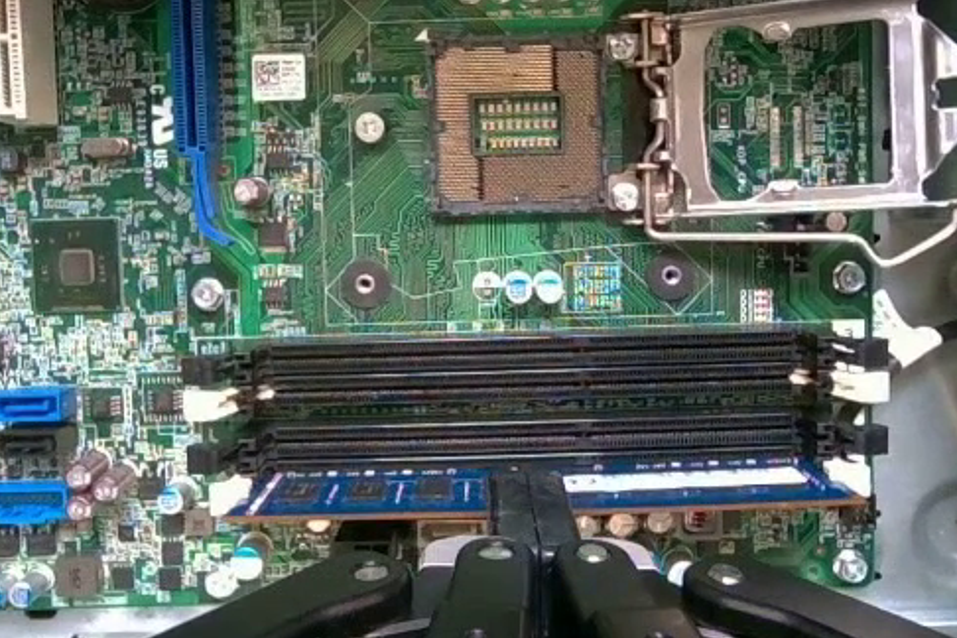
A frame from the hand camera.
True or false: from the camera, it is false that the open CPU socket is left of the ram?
False

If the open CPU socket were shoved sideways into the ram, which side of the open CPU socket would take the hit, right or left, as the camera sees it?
Right

